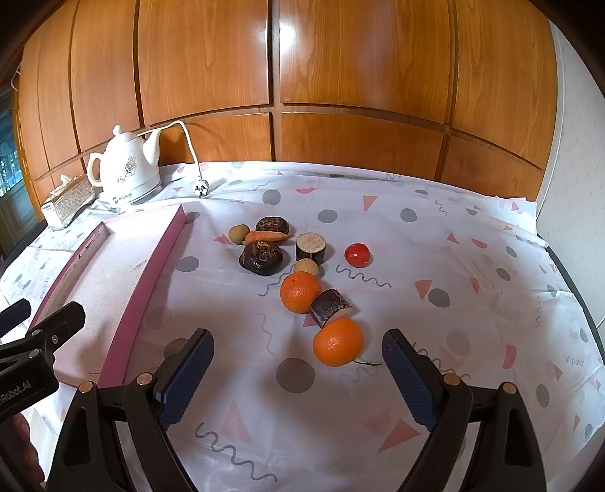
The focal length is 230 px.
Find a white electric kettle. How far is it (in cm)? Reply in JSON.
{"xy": [129, 171], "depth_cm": 36.8}
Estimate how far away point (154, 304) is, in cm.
21.5
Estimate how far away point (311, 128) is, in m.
0.43
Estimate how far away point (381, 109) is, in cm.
38.1
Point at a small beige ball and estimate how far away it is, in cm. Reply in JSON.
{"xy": [238, 233], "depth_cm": 28.9}
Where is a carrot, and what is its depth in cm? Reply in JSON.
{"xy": [269, 236], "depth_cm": 28.1}
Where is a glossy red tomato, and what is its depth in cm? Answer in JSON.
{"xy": [358, 255], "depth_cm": 26.4}
